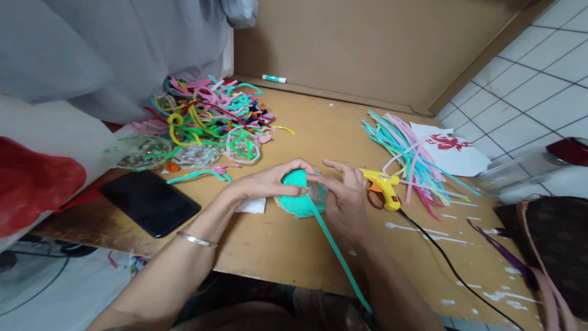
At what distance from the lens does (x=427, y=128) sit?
0.67 meters

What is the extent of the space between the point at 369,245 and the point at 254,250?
0.18 metres

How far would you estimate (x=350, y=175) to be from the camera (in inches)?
11.29

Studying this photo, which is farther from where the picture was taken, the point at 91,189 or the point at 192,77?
the point at 192,77

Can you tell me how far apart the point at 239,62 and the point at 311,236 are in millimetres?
810

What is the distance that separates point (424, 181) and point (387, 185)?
4.48 inches

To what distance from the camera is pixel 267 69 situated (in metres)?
0.69

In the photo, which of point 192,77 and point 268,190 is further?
point 192,77

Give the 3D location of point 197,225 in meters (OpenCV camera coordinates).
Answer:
(-0.132, 0.107, 0.263)

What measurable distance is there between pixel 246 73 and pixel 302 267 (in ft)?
2.71

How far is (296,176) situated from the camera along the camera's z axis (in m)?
0.32

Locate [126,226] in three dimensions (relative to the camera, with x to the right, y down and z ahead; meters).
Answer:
(-0.269, 0.129, 0.307)

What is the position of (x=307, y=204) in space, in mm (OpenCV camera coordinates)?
(19, 78, 301)

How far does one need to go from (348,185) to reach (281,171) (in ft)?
0.34

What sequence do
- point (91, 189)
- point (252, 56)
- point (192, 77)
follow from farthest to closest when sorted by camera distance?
point (252, 56), point (192, 77), point (91, 189)

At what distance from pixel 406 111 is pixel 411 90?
0.13 metres

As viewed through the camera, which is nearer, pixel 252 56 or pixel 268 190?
pixel 268 190

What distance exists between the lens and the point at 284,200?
0.31 metres

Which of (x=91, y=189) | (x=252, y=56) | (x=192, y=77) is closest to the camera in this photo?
(x=91, y=189)

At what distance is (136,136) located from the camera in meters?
0.36

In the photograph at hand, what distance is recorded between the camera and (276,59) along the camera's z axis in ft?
2.19

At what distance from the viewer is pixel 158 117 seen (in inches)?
14.04

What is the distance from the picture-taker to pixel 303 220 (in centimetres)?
36.4
